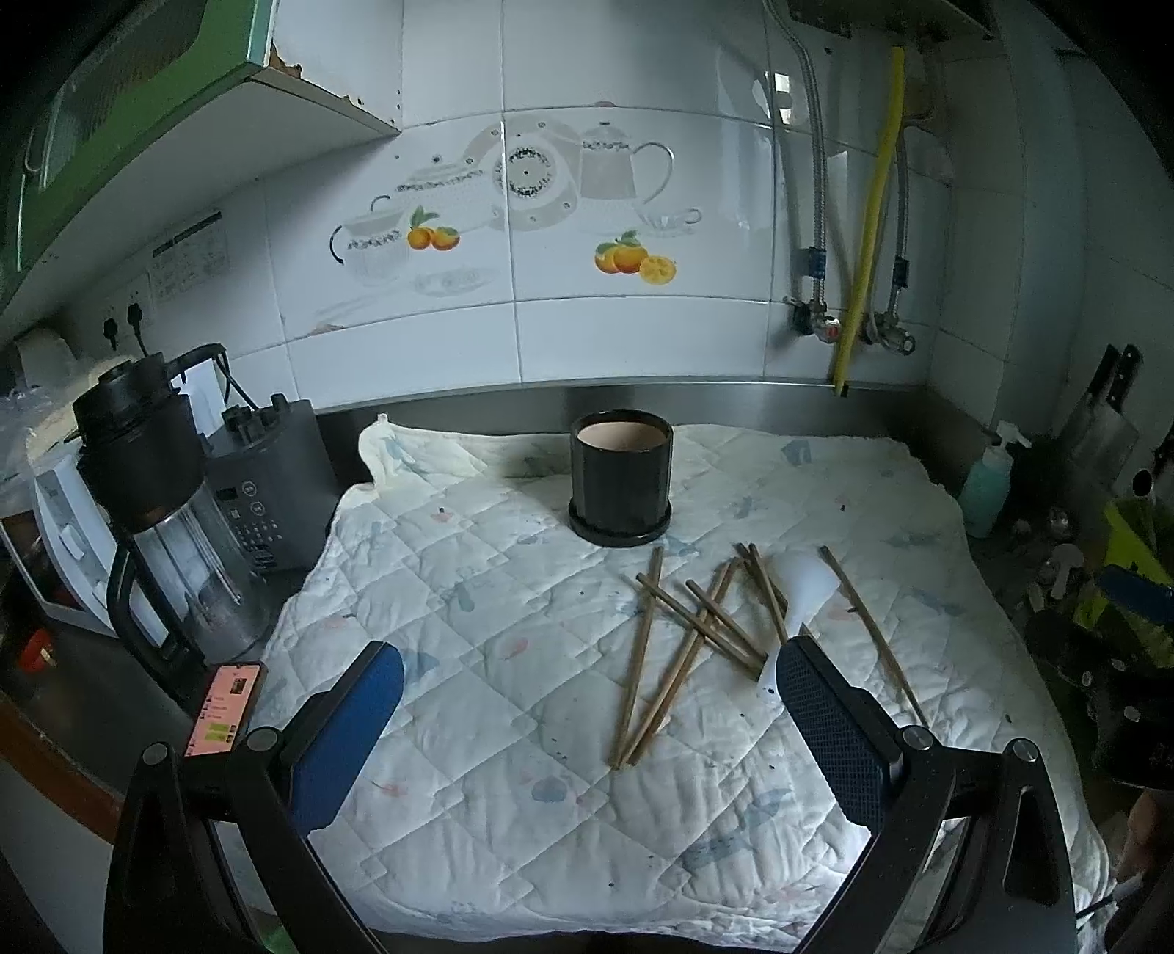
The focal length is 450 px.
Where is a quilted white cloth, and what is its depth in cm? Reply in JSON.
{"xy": [486, 820], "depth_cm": 24.1}
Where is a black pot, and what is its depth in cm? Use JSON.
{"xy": [621, 452], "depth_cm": 41.2}
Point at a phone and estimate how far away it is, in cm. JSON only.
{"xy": [234, 690], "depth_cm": 29.4}
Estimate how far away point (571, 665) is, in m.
0.35
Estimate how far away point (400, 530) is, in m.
0.50
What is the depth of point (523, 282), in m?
0.50
